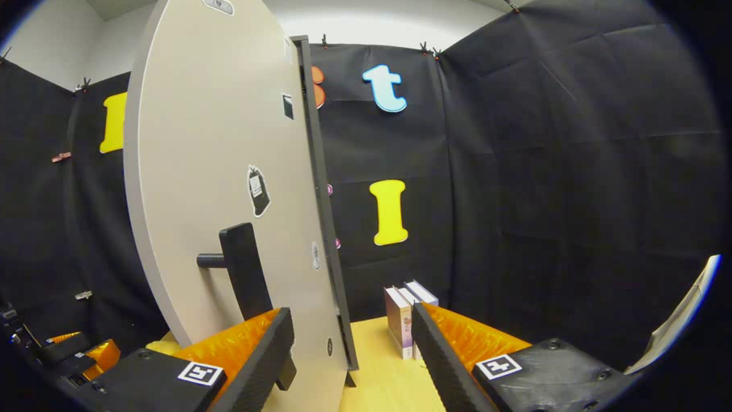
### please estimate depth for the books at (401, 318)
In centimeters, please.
63.1 cm

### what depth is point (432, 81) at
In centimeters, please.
117.0 cm

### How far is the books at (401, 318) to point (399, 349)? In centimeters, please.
17.3 cm

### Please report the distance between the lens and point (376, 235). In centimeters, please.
112.7 cm

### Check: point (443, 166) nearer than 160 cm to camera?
yes

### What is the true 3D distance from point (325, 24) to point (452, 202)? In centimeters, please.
122.9 cm

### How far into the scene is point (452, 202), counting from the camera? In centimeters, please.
124.1 cm

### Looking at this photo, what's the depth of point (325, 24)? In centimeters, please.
100.3 cm

